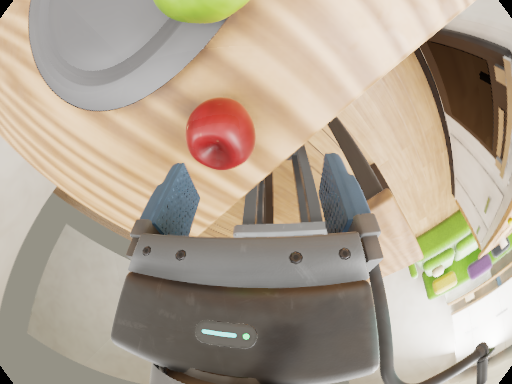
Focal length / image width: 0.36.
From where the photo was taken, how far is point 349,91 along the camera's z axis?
0.149m

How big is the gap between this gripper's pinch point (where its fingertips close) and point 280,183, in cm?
137.0

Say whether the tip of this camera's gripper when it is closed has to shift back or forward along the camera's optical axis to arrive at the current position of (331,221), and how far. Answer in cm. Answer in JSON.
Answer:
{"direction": "back", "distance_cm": 2.8}

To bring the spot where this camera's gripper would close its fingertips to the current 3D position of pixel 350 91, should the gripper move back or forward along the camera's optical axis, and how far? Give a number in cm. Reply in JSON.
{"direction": "forward", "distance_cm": 1.8}

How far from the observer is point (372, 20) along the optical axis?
9.2 cm

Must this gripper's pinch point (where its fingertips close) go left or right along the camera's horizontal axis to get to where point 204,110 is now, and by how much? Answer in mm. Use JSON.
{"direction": "left", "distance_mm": 38}

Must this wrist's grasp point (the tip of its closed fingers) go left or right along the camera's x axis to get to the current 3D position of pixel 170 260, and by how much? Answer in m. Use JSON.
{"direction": "left", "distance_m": 0.032}

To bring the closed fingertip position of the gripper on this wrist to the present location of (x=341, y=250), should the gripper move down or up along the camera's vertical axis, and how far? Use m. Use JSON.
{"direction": "down", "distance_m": 0.031}

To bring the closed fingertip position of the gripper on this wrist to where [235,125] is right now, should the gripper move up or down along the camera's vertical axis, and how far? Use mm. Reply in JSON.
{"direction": "up", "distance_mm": 39}

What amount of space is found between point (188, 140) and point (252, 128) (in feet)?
0.170

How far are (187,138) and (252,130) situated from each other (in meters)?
0.052

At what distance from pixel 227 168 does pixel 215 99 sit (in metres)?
0.059

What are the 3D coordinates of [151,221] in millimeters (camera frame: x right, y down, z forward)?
(-56, 16, 88)

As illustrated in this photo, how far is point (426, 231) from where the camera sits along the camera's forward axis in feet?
6.521

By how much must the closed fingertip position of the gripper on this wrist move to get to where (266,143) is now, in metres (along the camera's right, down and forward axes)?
(0.013, -0.044, 0.071)

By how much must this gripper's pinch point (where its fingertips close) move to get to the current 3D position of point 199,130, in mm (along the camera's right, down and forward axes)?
(-40, -35, -4)

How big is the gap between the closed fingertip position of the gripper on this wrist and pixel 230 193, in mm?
139

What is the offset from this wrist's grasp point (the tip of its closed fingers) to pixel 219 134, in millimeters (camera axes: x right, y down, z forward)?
(-25, -31, -3)

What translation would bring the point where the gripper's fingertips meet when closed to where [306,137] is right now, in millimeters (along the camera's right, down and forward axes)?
(56, -50, 63)

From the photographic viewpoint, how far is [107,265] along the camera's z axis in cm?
299.7
